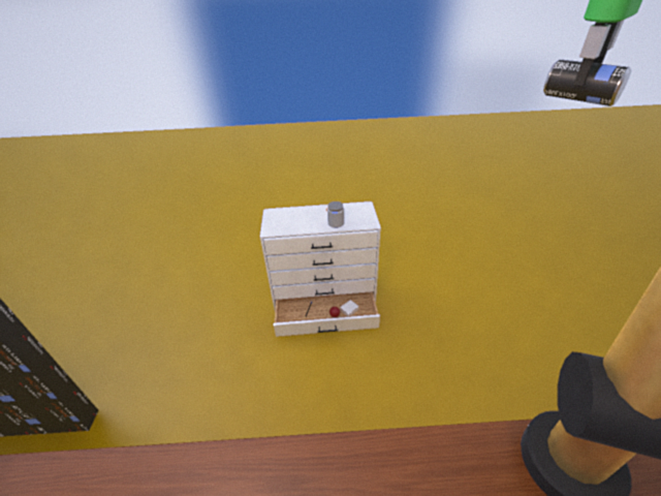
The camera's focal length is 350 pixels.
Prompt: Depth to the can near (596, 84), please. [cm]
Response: 63.3

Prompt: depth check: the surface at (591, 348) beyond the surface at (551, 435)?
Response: yes

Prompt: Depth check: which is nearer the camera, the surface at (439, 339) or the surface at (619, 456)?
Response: surface at (619, 456)

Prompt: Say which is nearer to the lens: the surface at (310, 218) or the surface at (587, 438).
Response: surface at (587, 438)

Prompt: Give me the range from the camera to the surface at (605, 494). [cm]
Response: 43.5

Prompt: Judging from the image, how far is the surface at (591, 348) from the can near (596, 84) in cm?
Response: 157.6

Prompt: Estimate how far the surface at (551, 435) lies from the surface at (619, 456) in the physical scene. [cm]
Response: 9.2

